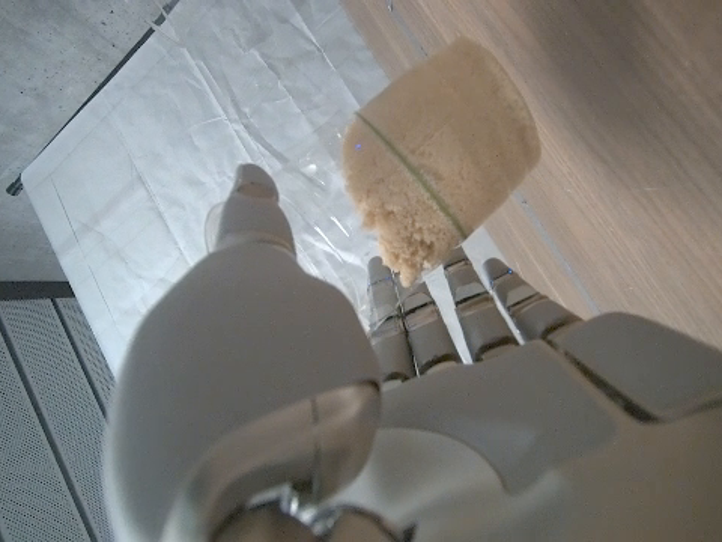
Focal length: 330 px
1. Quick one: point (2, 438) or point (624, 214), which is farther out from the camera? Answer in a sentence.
It would be point (2, 438).
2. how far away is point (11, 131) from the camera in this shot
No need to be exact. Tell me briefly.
0.97 m.
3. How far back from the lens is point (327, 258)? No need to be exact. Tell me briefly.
Maybe 0.68 m.
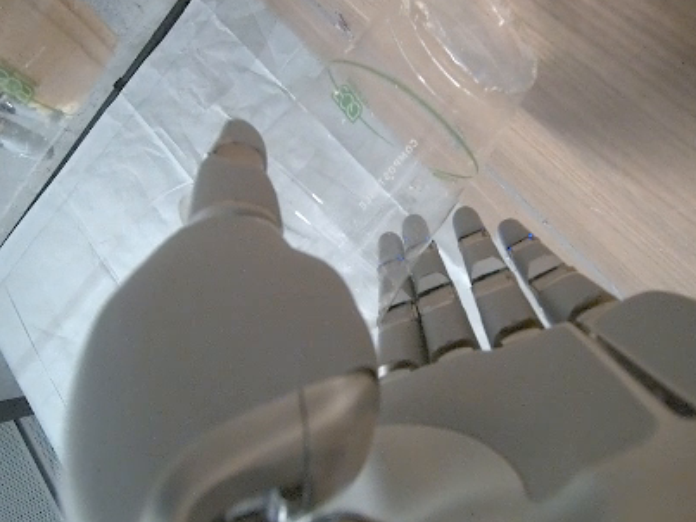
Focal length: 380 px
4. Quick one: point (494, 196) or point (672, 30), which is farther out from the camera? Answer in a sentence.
It would be point (494, 196).
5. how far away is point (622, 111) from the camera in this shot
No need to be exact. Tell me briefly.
0.14 m.
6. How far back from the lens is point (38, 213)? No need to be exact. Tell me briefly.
Maybe 0.92 m.
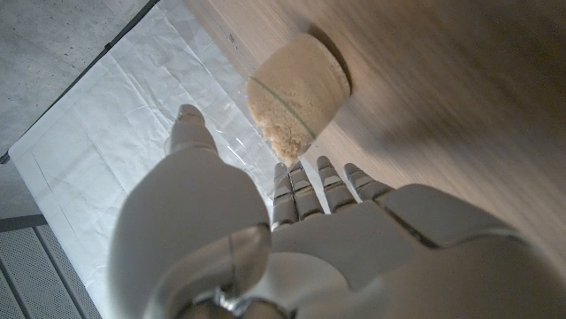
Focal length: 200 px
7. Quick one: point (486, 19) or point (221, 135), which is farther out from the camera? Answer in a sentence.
It would be point (221, 135).
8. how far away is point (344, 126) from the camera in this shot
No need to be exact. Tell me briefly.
0.21 m.
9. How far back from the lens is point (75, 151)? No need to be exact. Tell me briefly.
Maybe 0.74 m.
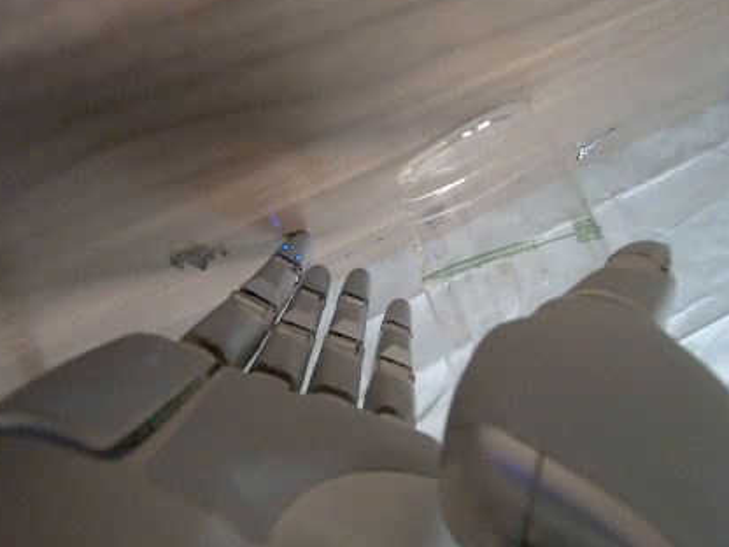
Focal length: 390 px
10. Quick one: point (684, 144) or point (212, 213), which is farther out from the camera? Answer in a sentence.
It would be point (684, 144).
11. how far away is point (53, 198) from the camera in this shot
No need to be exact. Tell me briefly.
0.07 m.
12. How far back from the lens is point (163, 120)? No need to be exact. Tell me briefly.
Maybe 0.07 m.
